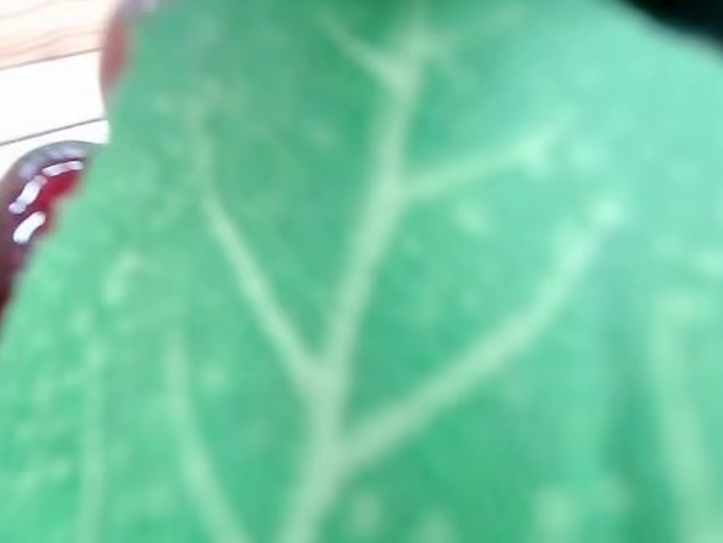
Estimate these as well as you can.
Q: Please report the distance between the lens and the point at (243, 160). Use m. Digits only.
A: 0.066
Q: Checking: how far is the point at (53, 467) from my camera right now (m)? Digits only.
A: 0.062
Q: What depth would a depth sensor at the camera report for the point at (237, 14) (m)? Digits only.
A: 0.071
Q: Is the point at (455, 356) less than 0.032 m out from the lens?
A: nope
